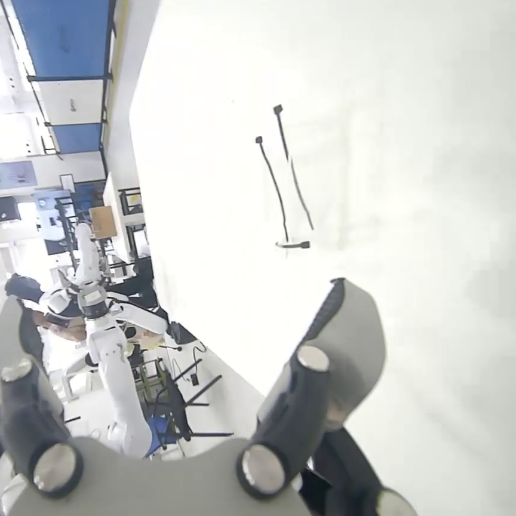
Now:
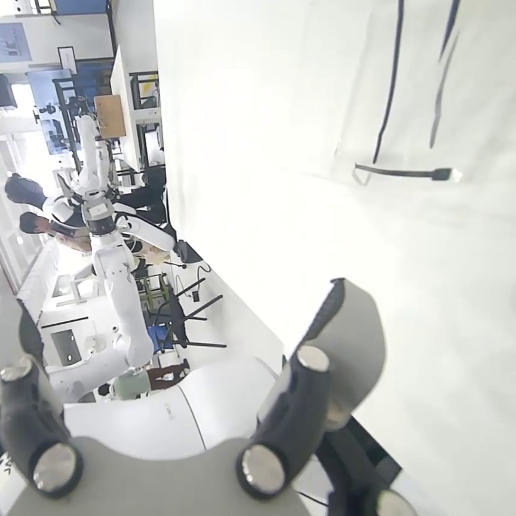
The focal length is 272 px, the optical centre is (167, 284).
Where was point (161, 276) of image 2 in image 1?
[157, 361]
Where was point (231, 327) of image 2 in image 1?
[235, 411]
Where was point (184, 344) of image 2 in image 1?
[187, 436]
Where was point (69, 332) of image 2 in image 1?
hidden
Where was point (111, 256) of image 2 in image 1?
[105, 338]
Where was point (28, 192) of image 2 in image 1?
[27, 288]
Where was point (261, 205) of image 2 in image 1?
[232, 278]
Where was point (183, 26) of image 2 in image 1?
[157, 160]
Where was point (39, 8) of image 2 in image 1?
[46, 150]
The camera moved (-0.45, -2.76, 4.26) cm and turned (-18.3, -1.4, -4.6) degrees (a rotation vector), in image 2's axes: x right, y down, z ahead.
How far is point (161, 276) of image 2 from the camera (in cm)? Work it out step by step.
Match in image 1: (157, 361)
Lens distortion: small
With the camera's turn undone = (157, 361) rotated by (18.3, 1.4, 4.6) degrees = (161, 271)
Disparity in y = 271 - 276 = -5 px, too small to triangulate
Depth ≈ 462.2 cm
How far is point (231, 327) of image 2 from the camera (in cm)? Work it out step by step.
Match in image 1: (235, 411)
Lens distortion: small
With the camera's turn undone = (235, 411) rotated by (18.3, 1.4, 4.6) degrees = (229, 321)
Disparity in y = 321 - 327 = -6 px, too small to triangulate
Depth ≈ 237.6 cm
